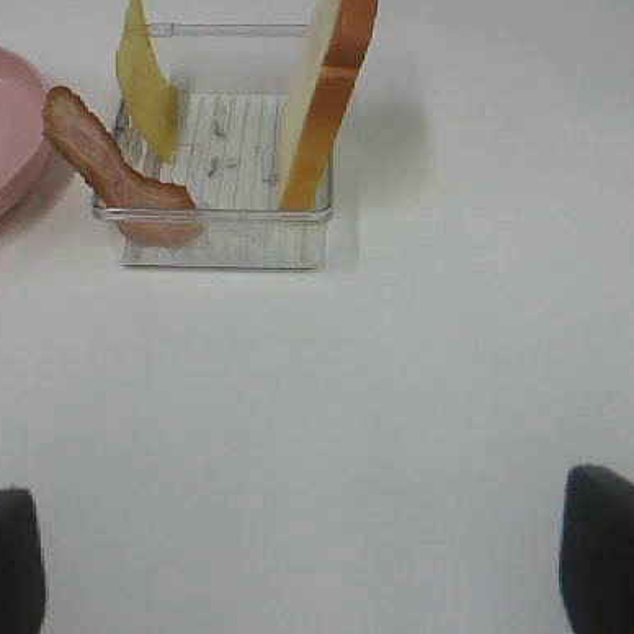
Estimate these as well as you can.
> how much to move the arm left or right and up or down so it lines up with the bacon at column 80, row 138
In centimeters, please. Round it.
Left 10cm / up 1cm
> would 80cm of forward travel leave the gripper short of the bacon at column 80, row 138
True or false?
False
